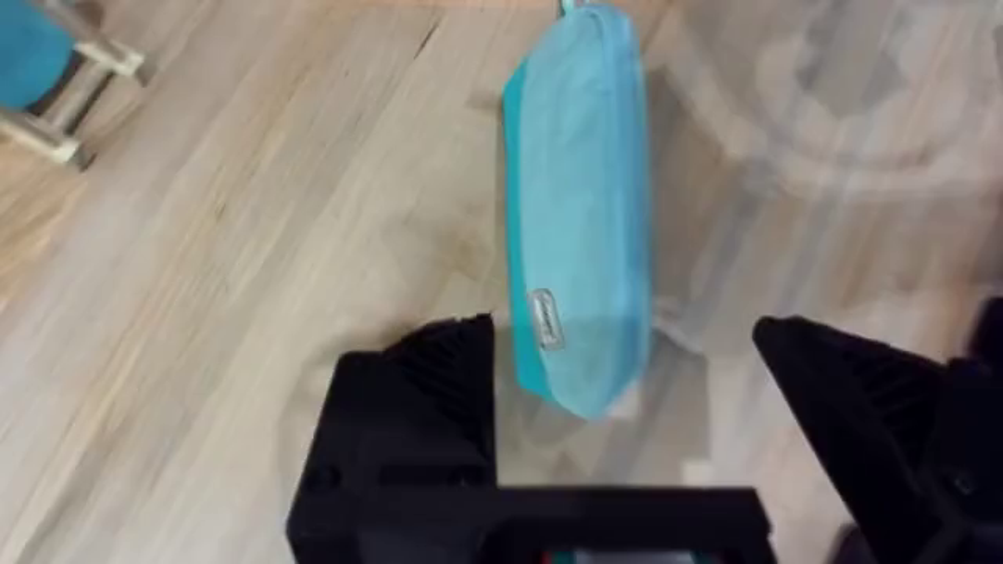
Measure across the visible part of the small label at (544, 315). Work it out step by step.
True span ≈ 3.5 cm
Opposite edges: (539, 289), (552, 350)
Span in the image = √((552 - 539)² + (350 - 289)²) = 62 px
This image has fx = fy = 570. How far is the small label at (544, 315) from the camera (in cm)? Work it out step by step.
Distance from the camera = focal length × true span / span in the image = 570 × 3.5 / 62 = 32.2 cm
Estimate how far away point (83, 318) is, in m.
0.348
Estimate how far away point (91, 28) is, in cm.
33.3
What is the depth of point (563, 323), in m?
0.307
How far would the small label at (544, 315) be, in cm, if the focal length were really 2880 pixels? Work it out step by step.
Distance from the camera = focal length × true span / span in the image = 2880 × 3.5 / 62 = 162.6 cm
